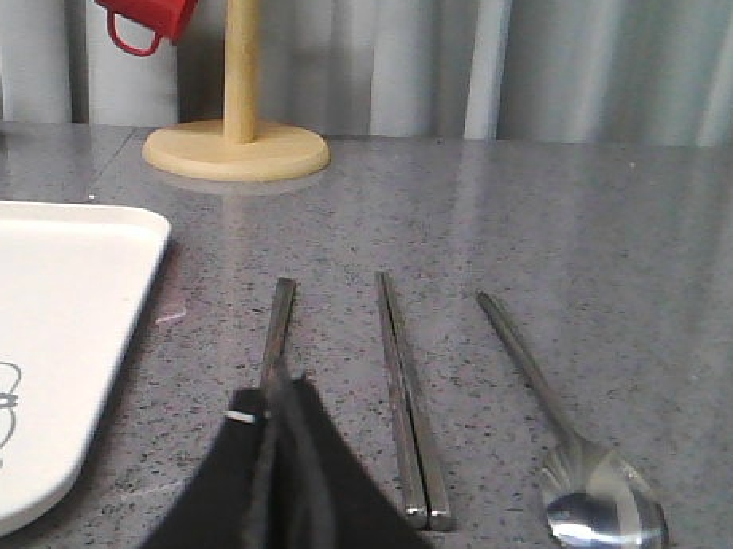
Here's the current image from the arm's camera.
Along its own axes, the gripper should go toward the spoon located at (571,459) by ten centimetres to the right and ten centimetres down.
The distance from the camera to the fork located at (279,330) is thirty-five centimetres.
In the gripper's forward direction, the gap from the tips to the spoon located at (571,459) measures thirteen centimetres.
